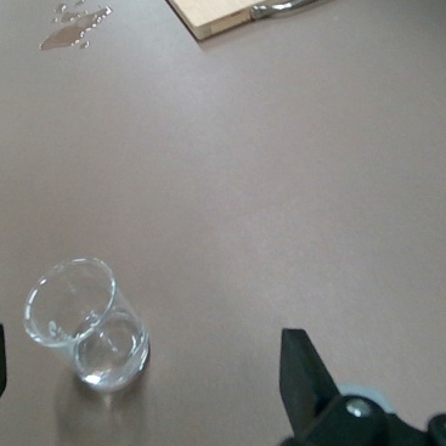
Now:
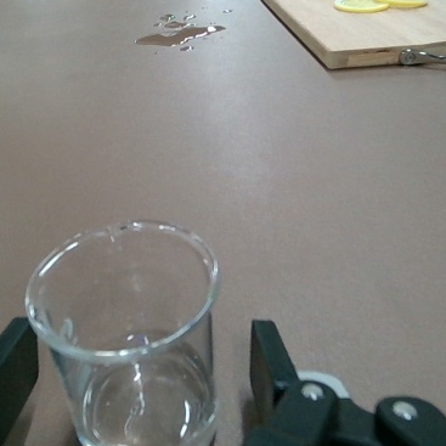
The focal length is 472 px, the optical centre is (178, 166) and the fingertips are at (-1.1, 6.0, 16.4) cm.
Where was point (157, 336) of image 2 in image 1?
[100, 311]
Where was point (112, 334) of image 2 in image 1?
[78, 321]
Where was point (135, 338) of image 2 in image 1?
[90, 317]
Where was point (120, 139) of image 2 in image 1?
[54, 160]
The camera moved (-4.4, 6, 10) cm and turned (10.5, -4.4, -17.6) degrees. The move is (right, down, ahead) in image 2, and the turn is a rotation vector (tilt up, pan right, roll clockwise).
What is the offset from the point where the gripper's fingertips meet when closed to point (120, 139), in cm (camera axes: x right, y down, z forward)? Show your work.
Match in image 1: (54, 160)
Lens distortion: small
With the camera's turn undone = (54, 160) rotated by (-10.5, 4.4, 17.6) degrees = (85, 214)
Shift in y = 214 - 139 = 75 px
Pixels from centre = 214 - 166 = 48 px
Depth = (focal length * move down - pixels from centre * move ahead) / shift = (472 * 6 - 48 * 10) / 75 = (2832 - 480) / 75 = 2352 / 75 = 31.4 cm
Right of the camera = (x - centre x) * depth / focal length = (120 - 178) * 31.4 / 472 = -3.9 cm
Down from the camera = (y - centre y) * depth / focal length = (139 - 166) * 31.4 / 472 = -1.8 cm
Offset = (right, down, depth) - fingertips = (-3.9, -1.8, 31.4) - (-1.1, 6.0, 16.4) = (-2.8, -7.8, 15.0) cm
Would closing now pinch that exact spot? no
